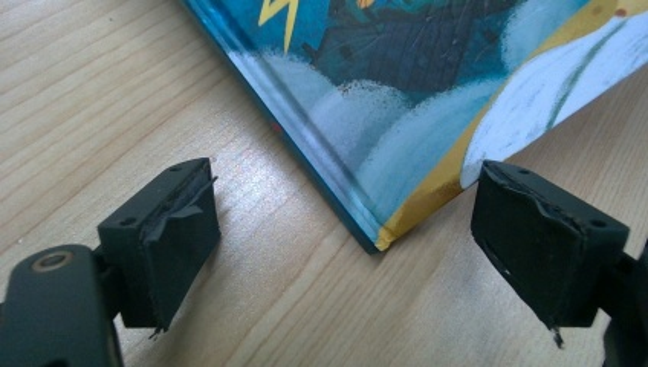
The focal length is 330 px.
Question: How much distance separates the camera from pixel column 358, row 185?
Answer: 9.8 centimetres

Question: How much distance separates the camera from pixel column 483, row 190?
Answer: 8.9 centimetres

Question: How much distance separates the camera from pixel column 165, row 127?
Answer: 11.2 centimetres

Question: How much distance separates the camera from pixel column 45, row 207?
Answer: 9.7 centimetres

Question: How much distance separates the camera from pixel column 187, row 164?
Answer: 8.6 centimetres

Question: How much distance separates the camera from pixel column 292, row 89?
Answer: 10.4 centimetres

